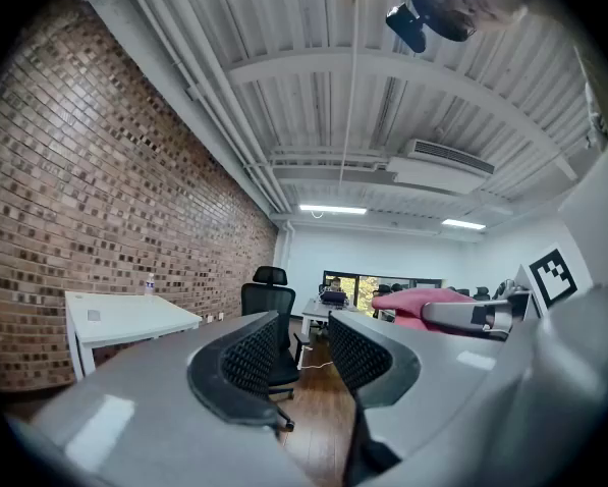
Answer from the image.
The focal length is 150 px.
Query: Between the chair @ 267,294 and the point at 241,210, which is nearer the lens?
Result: The chair @ 267,294
